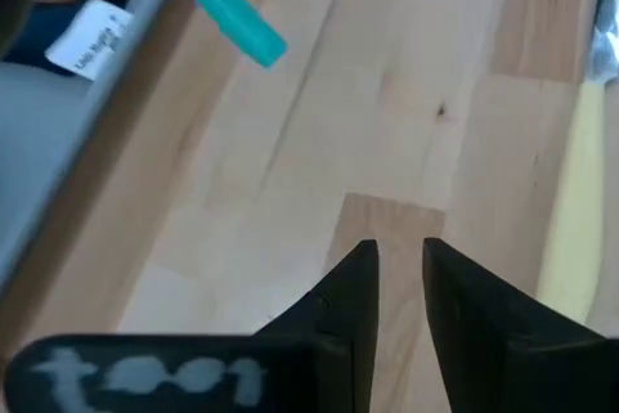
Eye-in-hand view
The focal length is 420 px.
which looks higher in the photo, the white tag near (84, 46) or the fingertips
the white tag near (84, 46)
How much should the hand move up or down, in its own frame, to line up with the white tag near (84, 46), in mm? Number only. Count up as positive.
49
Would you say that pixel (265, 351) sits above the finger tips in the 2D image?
no
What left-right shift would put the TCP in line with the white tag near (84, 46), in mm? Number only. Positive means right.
-176
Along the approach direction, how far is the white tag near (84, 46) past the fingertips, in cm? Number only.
15.9
